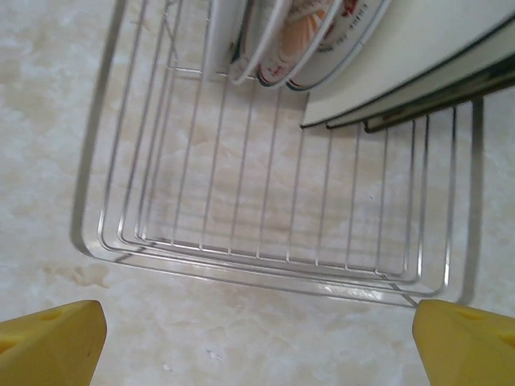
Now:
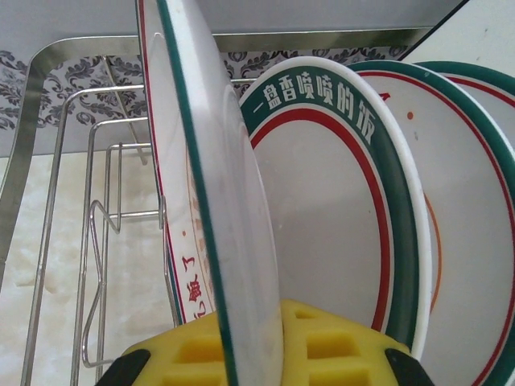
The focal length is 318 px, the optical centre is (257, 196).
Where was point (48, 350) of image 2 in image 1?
[143, 59]
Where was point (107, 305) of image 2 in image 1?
[177, 43]
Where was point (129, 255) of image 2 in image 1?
[194, 19]
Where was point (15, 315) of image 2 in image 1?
[128, 38]
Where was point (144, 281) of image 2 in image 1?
[200, 35]
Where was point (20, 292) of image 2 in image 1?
[131, 26]
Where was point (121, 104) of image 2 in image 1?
out of view
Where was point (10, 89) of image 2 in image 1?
out of view
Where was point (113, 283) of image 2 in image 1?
[182, 33]
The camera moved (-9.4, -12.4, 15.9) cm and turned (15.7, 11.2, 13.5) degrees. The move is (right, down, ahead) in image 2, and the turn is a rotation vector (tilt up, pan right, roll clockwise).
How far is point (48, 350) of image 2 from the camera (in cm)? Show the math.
Same point in image 1: (143, 59)
Lens distortion: small
Corrected for the turn = (143, 59) rotated by (-15.7, -11.2, -13.5) degrees = (57, 182)
Shift in y = 182 - 350 = -168 px
Pixels from centre = 182 - 196 = -14 px
Depth = (focal length * move down - pixels from centre * move ahead) / shift = (318 * (-12.4) - (-14) * 15.9) / (-168) = (-3943.2 - (-222.6)) / (-168) = -3720.6 / (-168) = 22.1 cm
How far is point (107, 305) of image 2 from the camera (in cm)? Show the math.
Same point in image 1: (177, 43)
Lens distortion: small
Corrected for the turn = (177, 43) rotated by (-15.7, -11.2, -13.5) degrees = (92, 161)
Shift in y = 161 - 305 = -144 px
Pixels from centre = 161 - 196 = -35 px
Depth = (focal length * move down - pixels from centre * move ahead) / shift = (318 * (-12.4) - (-35) * 15.9) / (-144) = (-3943.2 - (-556.5)) / (-144) = -3386.7 / (-144) = 23.5 cm
